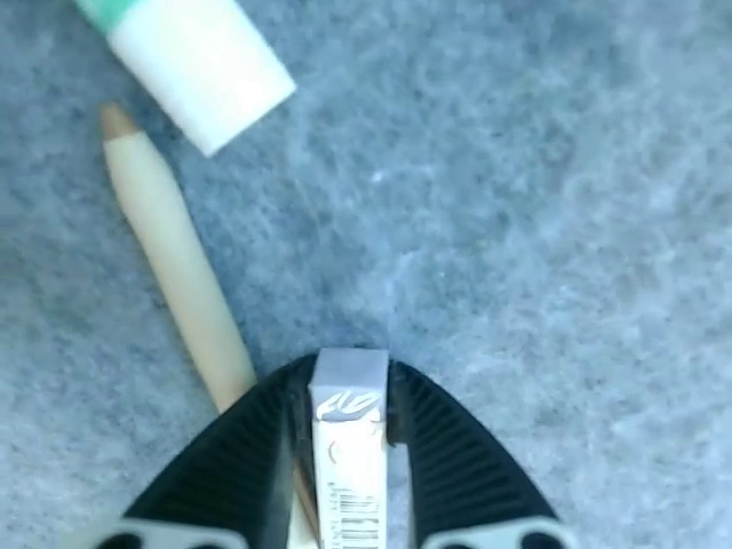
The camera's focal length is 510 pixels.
Operator: How far is the surface at [231, 528] from me, looking through this camera? Round it. Don't use digits.
Robot: Eight centimetres.
Operator: What's the distance from my viewpoint to the surface at [541, 478]? Round it. Don't use digits.
Robot: Thirteen centimetres.
Operator: What distance is the surface at [611, 344] from the camera at? Round it. Don't use digits.
Robot: Eleven centimetres.
Operator: hey which is further back, the surface at [642, 507] or the surface at [18, 128]
Robot: The surface at [642, 507].
Operator: Checking: how far is the surface at [631, 363] from my camera right now? Round it. Don't use digits.
Robot: Eleven centimetres.
Operator: What distance is the surface at [486, 351] from the camera at? Round it. Don't use digits.
Robot: Twelve centimetres.
